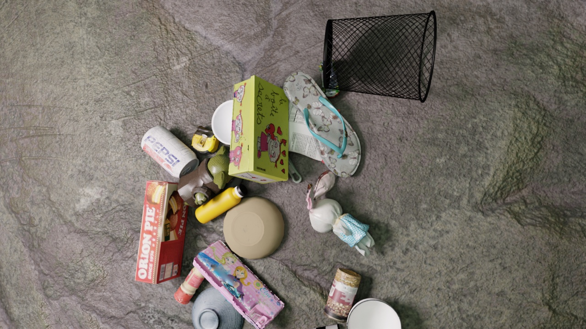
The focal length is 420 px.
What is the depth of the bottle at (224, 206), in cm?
100.3
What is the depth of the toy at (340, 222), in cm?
94.4
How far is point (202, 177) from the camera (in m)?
0.957
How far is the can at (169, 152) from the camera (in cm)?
104.7
